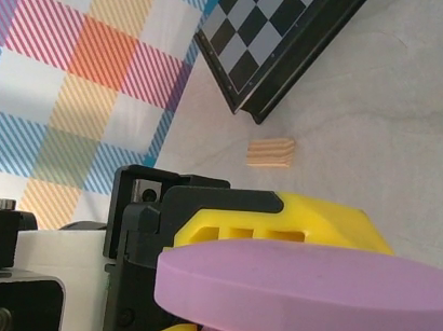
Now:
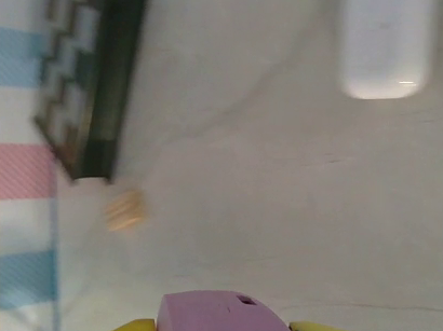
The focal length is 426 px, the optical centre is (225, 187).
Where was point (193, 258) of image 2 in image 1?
hidden
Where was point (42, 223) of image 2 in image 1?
[146, 128]
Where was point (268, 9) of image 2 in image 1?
out of view
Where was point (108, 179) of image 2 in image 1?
[260, 120]
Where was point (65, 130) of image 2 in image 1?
[238, 61]
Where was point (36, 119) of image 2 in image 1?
[198, 37]
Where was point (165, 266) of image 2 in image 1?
hidden
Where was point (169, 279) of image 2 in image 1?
hidden
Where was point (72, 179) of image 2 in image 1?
[233, 108]
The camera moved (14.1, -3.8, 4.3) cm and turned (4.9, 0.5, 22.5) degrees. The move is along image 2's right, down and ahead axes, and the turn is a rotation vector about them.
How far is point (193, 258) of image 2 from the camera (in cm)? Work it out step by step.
In image 1: hidden, so can't triangulate
Depth by eye ≈ 35.4 cm
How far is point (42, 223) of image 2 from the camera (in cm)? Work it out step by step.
In image 1: (146, 128)
Lens distortion: small
Corrected for the turn = (146, 128) rotated by (-4.9, -0.5, -22.5) degrees = (133, 199)
Disparity in x = 133 - 42 = 91 px
Pixels from centre = 133 - 225 = -92 px
Depth = (focal length * move right - pixels from centre * move ahead) / disparity = (426 * 14.1 - (-92) * 4.3) / 91 = (6006.6 - (-395.6)) / 91 = 6402.2 / 91 = 70.4 cm
